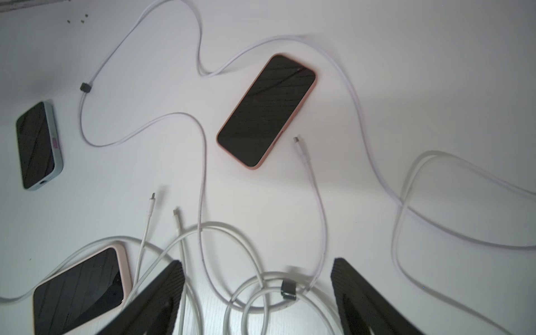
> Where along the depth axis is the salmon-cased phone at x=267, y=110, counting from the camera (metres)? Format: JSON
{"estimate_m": 0.259}
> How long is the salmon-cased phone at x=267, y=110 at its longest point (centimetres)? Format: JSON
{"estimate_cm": 15.6}
